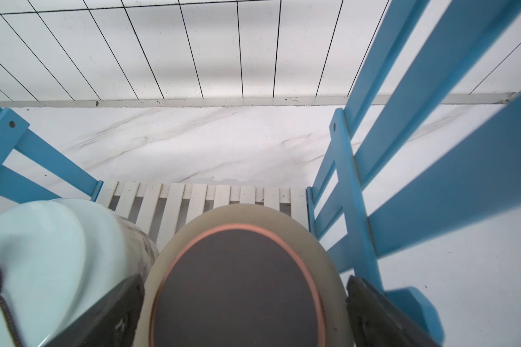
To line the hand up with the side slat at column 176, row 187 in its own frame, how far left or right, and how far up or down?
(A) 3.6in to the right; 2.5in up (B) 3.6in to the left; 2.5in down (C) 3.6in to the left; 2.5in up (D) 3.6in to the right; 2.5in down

(B) 3.6in to the left; 2.5in down

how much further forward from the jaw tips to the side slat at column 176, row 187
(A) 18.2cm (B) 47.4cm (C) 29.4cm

(A) 18.2cm

